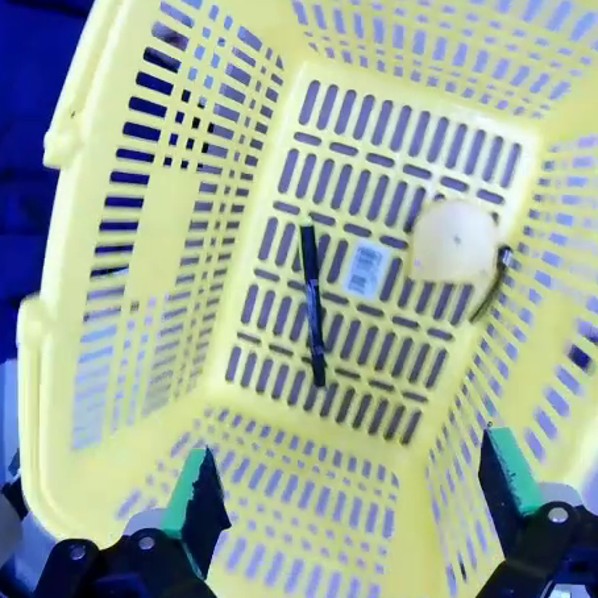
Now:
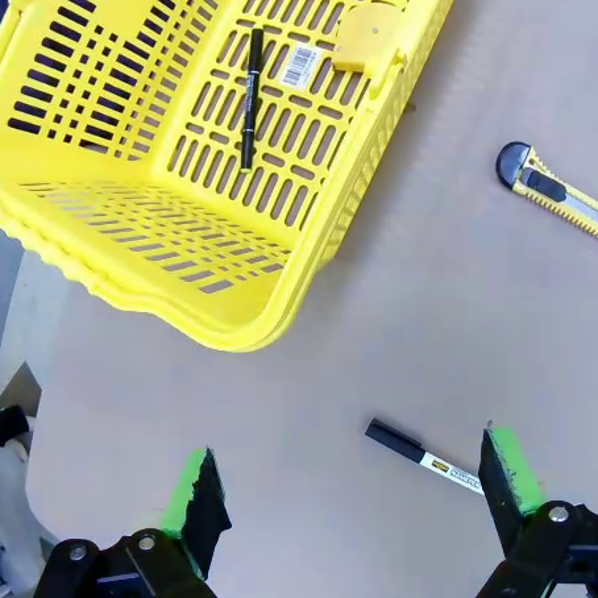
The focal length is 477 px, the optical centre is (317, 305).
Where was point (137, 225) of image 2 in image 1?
[264, 537]
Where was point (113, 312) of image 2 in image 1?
hidden
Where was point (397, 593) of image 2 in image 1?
out of view
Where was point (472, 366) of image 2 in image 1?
hidden
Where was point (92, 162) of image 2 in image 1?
[160, 424]
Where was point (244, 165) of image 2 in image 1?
[316, 382]
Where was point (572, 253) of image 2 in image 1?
out of view
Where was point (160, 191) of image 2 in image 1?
[232, 422]
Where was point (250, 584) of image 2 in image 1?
out of view
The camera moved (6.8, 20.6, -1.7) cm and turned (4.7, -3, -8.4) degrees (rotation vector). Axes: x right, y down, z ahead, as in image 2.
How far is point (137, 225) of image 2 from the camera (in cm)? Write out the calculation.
In image 1: (264, 537)
Lens distortion: too large to triangulate
Estimated depth ≈ 27.3 cm
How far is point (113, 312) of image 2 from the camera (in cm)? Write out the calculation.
In image 1: hidden, so can't triangulate
Estimated depth ≈ 43.7 cm
